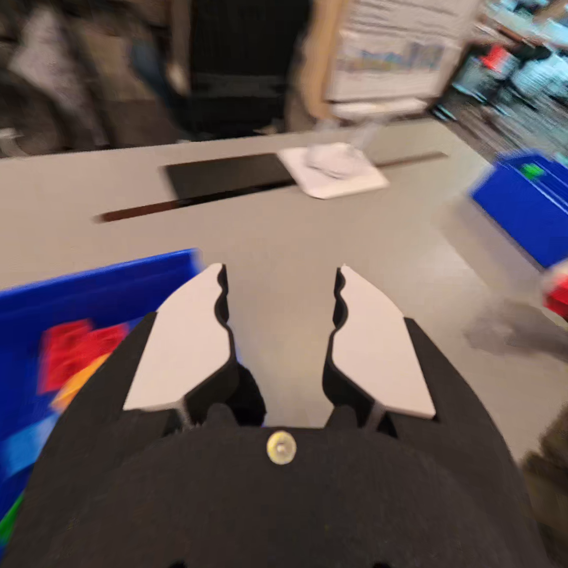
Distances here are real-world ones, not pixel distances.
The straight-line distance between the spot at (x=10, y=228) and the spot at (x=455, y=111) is 4.19 m.
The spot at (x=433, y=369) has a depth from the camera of 0.07 m.
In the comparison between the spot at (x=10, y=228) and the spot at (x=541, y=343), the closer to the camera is the spot at (x=10, y=228).
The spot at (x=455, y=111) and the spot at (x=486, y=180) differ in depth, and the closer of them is the spot at (x=486, y=180).
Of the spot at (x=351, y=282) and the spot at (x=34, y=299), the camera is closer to the spot at (x=351, y=282).
